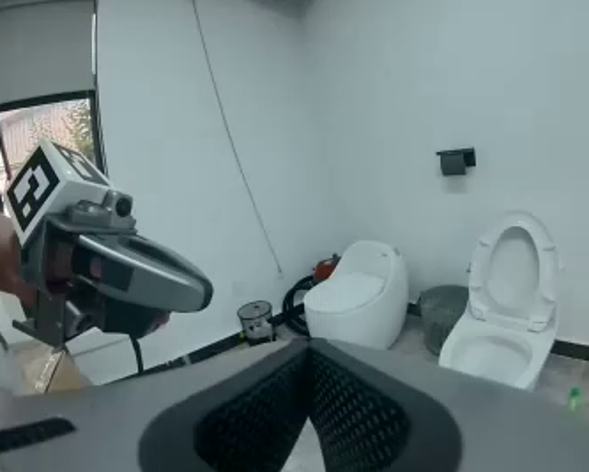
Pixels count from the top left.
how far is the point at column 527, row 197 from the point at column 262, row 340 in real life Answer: roughly 1.81 meters
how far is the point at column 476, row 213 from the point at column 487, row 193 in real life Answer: roughly 0.13 meters
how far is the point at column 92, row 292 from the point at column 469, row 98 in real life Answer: roughly 1.62 meters
